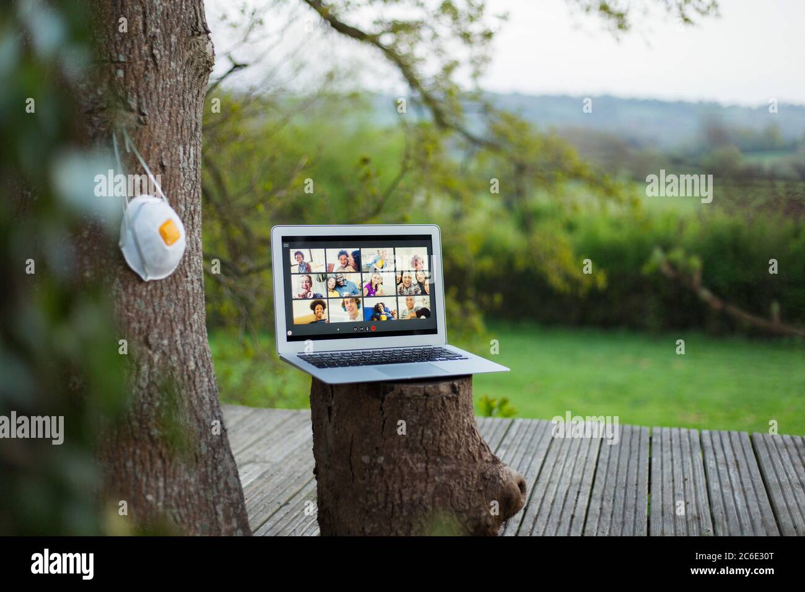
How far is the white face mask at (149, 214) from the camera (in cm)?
184.2
